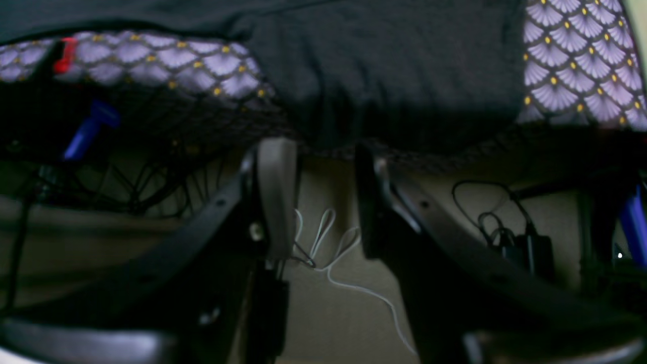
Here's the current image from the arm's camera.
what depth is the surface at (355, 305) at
759 mm
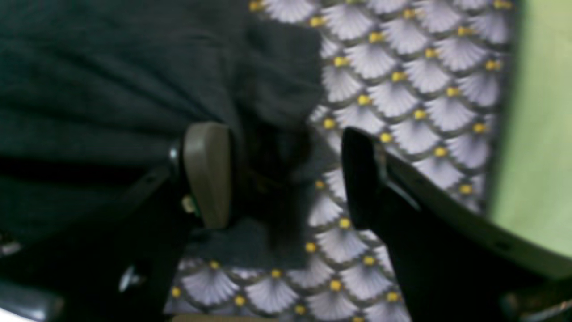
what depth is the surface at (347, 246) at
161 mm
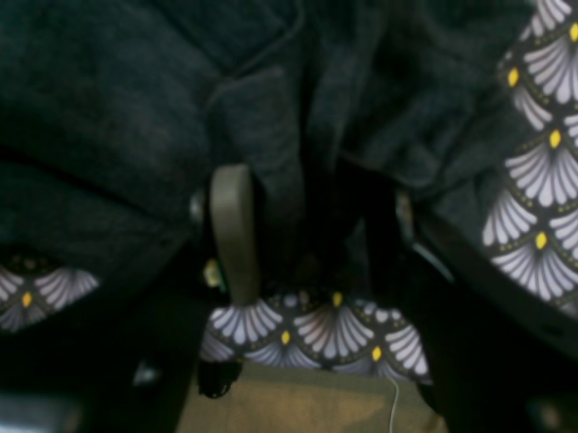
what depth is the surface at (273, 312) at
141 mm
